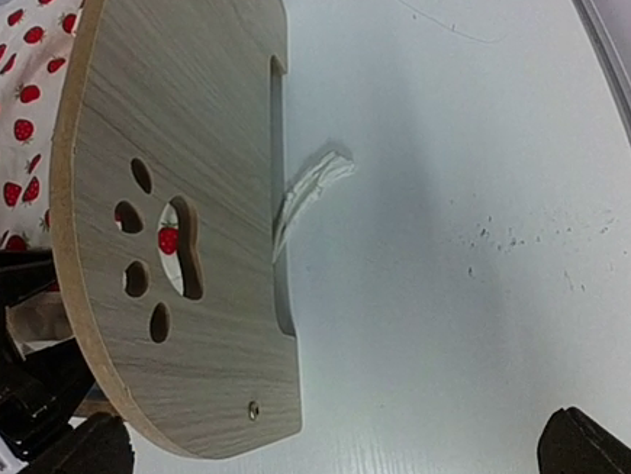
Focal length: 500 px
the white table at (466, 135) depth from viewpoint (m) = 0.412
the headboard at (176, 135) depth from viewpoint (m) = 0.236
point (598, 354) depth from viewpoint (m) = 0.343
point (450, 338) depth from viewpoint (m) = 0.369
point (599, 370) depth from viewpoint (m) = 0.339
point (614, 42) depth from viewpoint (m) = 0.418
